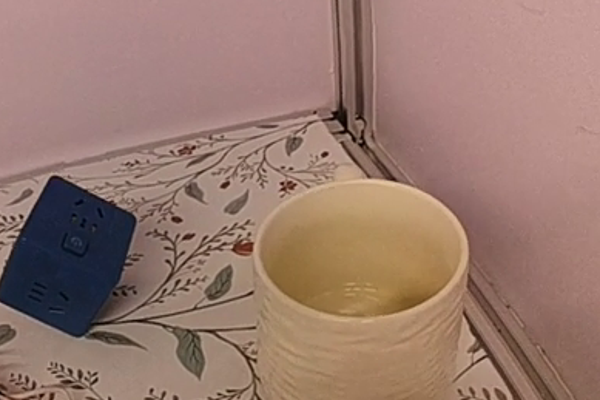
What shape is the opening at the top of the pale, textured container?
round
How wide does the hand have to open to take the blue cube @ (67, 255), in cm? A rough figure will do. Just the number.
6
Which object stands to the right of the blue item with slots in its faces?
a cream-coloured cup
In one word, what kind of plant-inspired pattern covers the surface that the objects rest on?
Floral
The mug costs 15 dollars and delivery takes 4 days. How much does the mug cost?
The mug costs 15 dollars.
